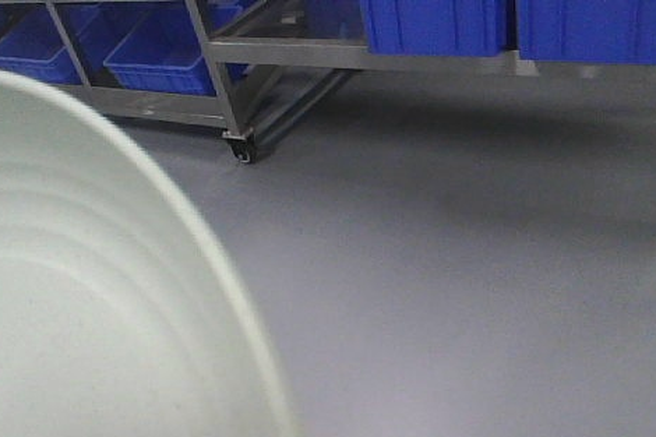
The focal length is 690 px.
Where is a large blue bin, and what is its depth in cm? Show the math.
Position in the image: (401, 27)
Edges: (366, 27), (507, 27)
Size in the image = 507 − 366 = 141 px
Actual size ≈ 31.3 cm
Depth = focal length × actual size ÷ size in the image = 690 × 31.3 ÷ 141 = 153.2 cm
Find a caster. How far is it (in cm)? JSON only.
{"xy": [242, 147], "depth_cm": 212.9}
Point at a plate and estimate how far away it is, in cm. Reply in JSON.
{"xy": [71, 355], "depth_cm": 17.4}
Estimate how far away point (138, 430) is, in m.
0.16
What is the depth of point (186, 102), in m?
2.21
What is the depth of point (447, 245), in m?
1.65
